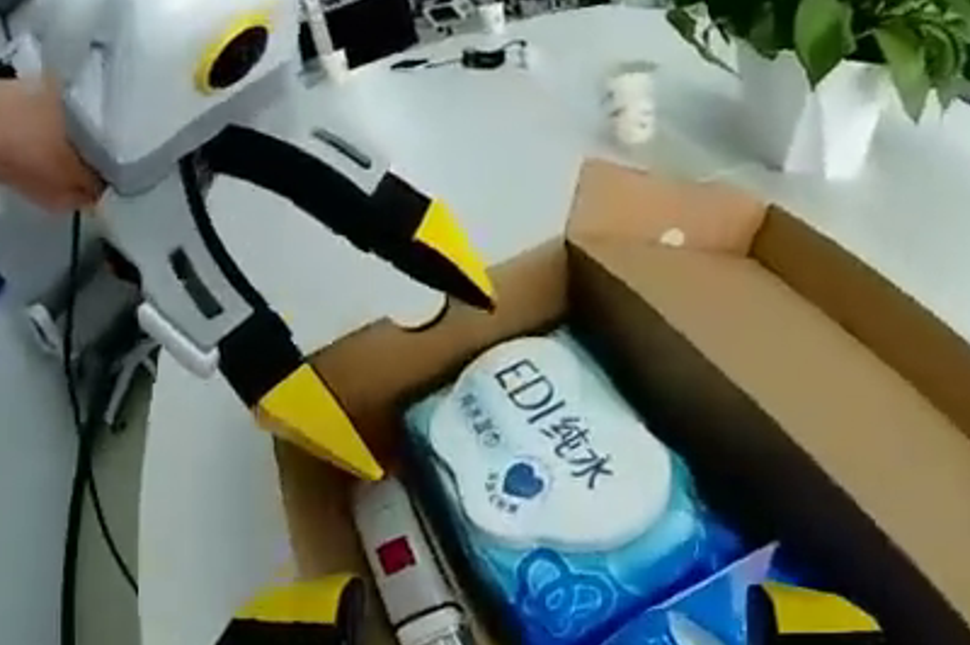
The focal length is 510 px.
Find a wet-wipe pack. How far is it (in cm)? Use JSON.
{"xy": [583, 524], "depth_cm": 16.2}
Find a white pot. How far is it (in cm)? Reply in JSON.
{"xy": [813, 134], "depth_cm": 39.5}
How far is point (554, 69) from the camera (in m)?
0.783
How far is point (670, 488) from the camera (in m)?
0.169
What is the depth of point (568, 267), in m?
0.245
